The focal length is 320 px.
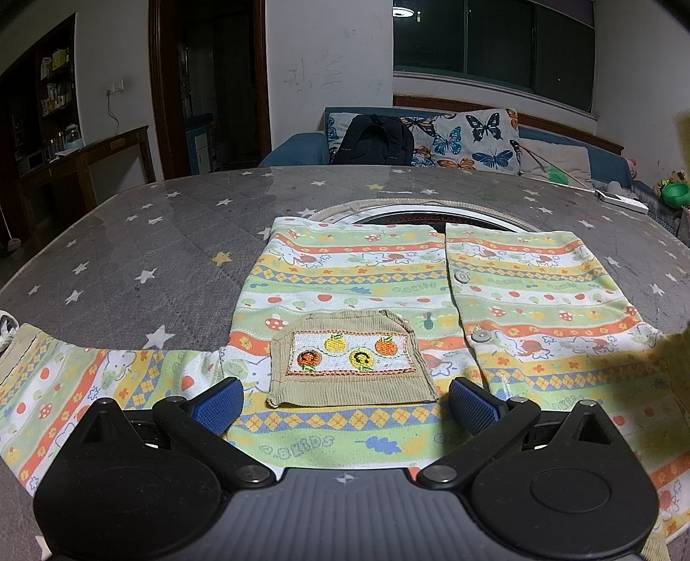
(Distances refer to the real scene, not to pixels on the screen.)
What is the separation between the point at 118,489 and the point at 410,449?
112 mm

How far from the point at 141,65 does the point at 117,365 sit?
7.925ft

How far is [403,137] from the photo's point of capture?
4.016 feet

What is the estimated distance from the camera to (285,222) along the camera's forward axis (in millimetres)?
292

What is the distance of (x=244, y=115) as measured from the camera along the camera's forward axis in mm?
2887

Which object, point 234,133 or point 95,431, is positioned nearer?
point 95,431

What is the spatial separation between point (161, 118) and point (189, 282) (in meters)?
2.267

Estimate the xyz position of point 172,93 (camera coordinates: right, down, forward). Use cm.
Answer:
(-127.1, -149.3, 167.6)

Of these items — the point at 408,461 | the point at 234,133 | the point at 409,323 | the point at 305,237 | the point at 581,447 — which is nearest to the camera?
the point at 581,447

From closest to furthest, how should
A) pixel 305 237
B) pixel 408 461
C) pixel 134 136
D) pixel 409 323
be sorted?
pixel 408 461
pixel 409 323
pixel 305 237
pixel 134 136

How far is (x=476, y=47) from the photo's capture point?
1.807 metres

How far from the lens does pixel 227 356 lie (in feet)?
0.509

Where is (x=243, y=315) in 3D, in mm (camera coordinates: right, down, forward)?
(-64, 8, 186)

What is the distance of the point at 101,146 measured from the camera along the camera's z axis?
1.359 m

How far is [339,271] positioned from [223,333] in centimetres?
10.1

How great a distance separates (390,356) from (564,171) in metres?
1.931

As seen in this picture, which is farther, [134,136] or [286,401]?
[134,136]

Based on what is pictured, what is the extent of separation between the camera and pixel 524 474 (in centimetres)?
5.3

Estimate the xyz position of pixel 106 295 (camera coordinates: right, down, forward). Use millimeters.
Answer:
(-214, -5, 222)

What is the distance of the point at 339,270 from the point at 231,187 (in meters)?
0.293

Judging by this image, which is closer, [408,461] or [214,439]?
[214,439]

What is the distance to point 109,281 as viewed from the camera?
0.242 meters

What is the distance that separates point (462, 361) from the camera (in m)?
0.166
